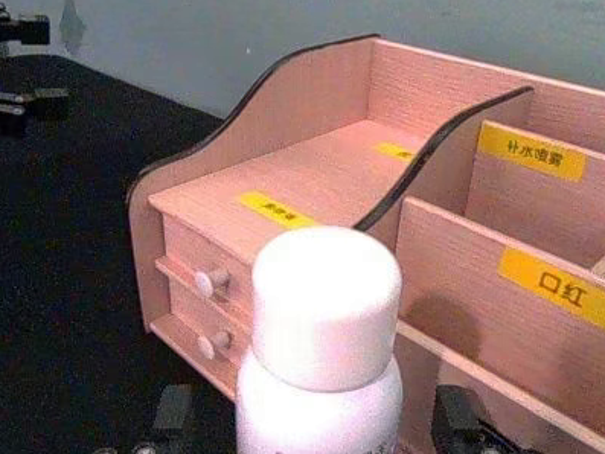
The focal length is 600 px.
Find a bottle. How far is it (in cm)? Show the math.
Location: (317, 392)
Edge pixels: (238, 380), (400, 380)
Apparent span = 400 − 238 = 162 px
Physical span ≈ 4.1 cm
Distance from the camera = focal length × physical span / apparent span = 600 × 4.1 / 162 = 15.2 cm
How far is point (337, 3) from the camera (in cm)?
48.9
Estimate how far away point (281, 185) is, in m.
0.314
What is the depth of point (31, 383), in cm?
30.3
